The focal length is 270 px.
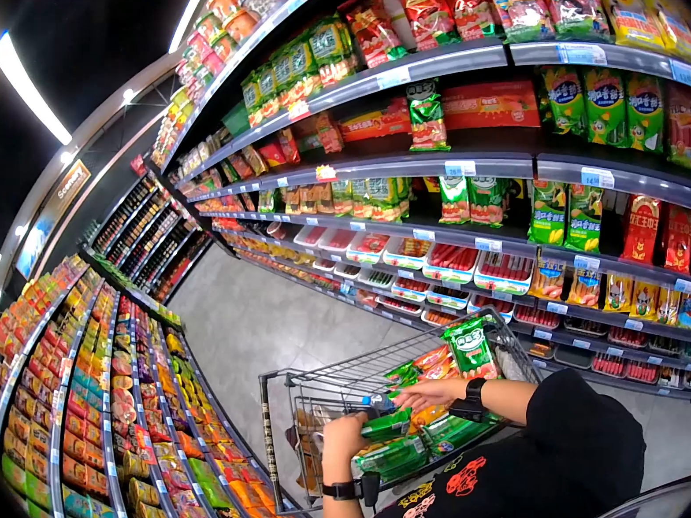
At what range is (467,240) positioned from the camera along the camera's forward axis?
2.556 feet

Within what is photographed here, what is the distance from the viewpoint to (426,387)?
52.2 cm

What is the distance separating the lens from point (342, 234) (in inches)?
62.59

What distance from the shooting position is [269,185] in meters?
1.305

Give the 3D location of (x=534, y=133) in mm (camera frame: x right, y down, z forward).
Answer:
(482, -324, 517)

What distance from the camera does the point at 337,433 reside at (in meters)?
0.421

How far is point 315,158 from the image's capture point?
1.124 meters

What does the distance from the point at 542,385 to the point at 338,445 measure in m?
0.352

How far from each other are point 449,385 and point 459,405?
0.208 ft

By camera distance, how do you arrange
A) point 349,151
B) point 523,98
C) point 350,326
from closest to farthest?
point 523,98, point 349,151, point 350,326

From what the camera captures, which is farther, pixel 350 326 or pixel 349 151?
pixel 350 326

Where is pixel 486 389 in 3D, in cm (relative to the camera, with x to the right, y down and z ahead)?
(26.1, 24.5, 41.5)

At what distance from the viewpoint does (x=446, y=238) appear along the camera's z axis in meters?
0.826

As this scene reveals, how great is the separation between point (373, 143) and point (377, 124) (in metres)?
0.081

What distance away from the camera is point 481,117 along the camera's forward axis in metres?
0.592

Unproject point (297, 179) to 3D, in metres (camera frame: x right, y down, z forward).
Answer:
(-0.205, -0.336, 1.106)

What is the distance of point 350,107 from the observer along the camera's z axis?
2.915ft

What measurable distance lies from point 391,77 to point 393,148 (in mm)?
433

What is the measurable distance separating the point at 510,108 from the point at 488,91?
7.0 cm

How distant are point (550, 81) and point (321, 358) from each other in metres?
1.953

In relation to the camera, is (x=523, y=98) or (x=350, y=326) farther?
(x=350, y=326)

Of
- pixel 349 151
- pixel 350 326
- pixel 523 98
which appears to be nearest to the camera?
pixel 523 98
